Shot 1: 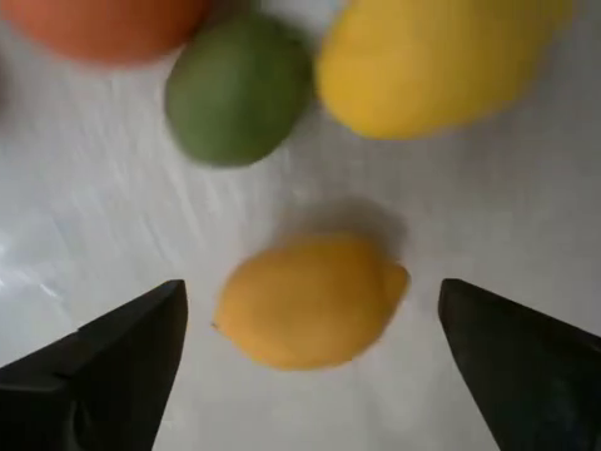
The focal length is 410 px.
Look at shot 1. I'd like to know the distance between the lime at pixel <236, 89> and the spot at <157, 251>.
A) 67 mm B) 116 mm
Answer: B
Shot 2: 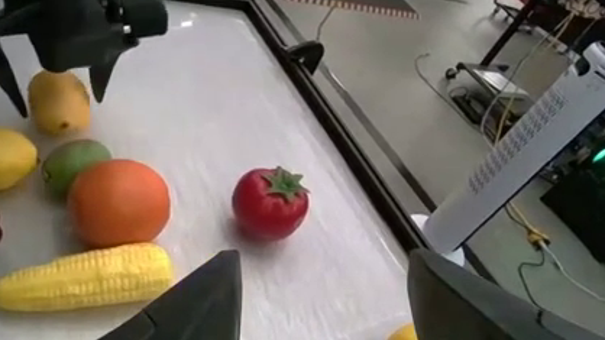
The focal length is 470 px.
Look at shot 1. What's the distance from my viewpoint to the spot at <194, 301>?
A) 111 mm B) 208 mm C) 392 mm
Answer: B
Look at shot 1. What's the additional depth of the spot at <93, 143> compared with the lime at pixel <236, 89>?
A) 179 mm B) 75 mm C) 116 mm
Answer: B
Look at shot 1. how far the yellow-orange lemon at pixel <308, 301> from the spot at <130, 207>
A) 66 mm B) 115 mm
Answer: B
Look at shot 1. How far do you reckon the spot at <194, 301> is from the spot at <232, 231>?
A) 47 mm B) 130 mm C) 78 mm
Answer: A
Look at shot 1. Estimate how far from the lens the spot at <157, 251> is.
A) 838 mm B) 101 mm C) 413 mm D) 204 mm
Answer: D
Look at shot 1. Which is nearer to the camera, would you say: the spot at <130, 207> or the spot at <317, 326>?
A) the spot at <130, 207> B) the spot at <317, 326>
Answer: B
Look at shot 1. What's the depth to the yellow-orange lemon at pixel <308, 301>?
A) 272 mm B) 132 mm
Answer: B
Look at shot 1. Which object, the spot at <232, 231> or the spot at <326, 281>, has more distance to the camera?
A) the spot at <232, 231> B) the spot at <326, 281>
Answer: A
